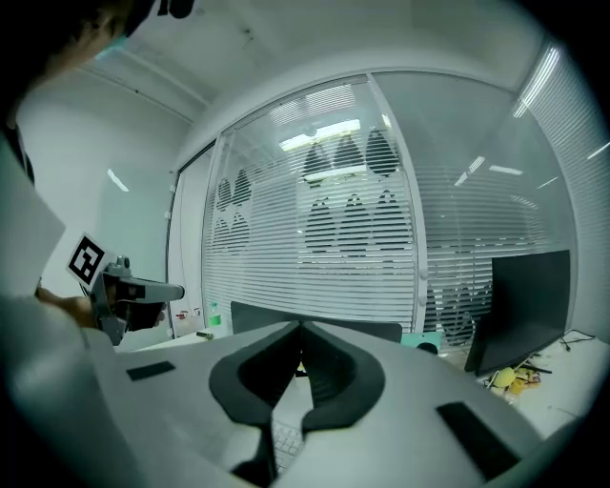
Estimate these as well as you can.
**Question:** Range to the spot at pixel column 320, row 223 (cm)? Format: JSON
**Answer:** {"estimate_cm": 62.6}

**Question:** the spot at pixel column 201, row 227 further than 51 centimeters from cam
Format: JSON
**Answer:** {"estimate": true}

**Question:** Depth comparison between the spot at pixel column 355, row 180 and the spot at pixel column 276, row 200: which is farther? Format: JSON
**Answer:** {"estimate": "spot at pixel column 276, row 200"}

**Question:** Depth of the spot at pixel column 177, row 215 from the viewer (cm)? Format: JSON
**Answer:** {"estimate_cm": 142.5}

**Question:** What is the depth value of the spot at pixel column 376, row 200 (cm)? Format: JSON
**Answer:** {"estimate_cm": 53.8}

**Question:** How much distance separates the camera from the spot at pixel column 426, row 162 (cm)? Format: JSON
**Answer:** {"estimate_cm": 43.6}

